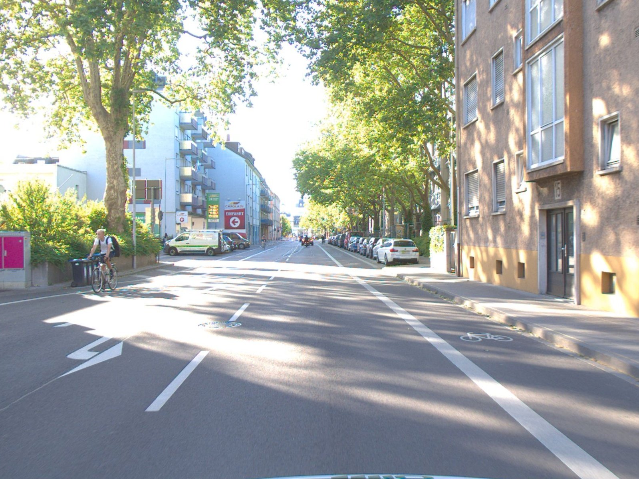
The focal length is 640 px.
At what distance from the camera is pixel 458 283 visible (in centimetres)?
1833

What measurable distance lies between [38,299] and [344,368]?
12.4 meters

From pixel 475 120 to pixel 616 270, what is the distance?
10.1 m

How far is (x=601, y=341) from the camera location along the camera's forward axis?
26.9 feet

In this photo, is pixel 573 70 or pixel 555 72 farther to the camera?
pixel 555 72

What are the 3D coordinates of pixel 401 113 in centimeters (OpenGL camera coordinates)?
(352, 514, -2747)

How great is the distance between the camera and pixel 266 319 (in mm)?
11560

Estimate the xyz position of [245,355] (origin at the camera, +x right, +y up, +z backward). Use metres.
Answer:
(-0.93, -1.40, -8.21)

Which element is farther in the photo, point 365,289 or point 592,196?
point 365,289

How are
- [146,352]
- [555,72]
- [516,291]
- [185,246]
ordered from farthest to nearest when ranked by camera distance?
1. [185,246]
2. [516,291]
3. [555,72]
4. [146,352]

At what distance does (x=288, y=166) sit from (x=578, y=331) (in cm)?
6296

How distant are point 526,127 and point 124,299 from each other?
10.4m

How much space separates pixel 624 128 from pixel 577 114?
5.23 feet

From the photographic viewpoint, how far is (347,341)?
30.8 ft

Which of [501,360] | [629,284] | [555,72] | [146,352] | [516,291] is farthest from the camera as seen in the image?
[516,291]

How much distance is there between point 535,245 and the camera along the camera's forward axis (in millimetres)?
15459

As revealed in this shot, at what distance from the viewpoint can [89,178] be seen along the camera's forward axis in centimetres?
7005

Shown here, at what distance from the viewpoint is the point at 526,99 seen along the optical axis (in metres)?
15.0

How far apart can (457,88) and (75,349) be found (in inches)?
689

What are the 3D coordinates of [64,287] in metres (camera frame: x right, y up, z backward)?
(-8.26, -1.49, -21.37)

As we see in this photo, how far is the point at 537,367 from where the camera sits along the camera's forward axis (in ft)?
23.8

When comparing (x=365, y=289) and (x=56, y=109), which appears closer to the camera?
(x=365, y=289)

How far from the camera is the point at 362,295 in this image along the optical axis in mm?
15979
